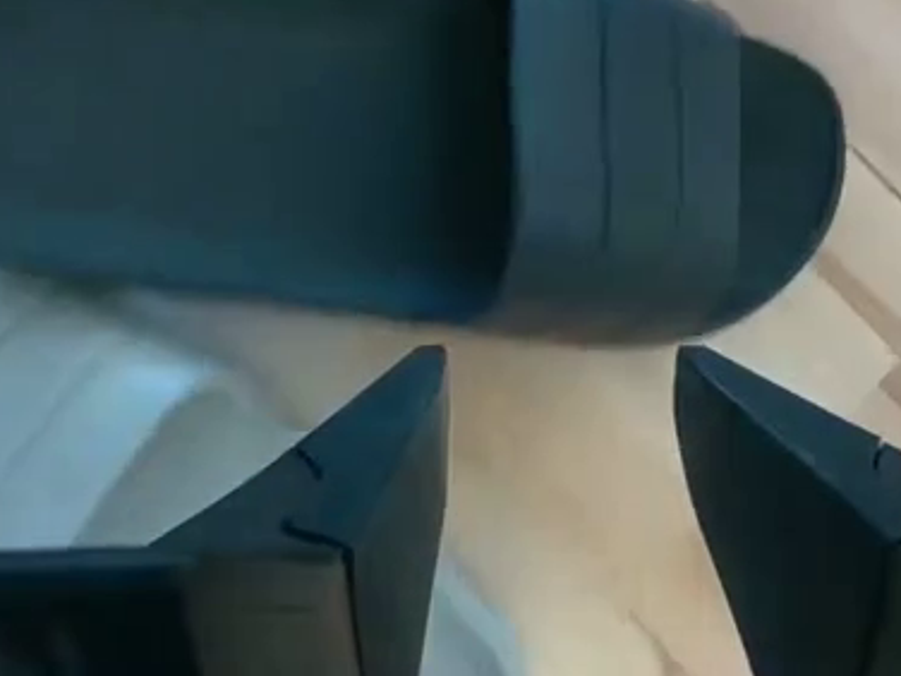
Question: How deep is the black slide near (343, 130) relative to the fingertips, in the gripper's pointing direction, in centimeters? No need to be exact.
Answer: 11 cm

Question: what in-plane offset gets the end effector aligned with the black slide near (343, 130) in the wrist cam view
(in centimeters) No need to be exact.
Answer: Left by 6 cm / up by 1 cm

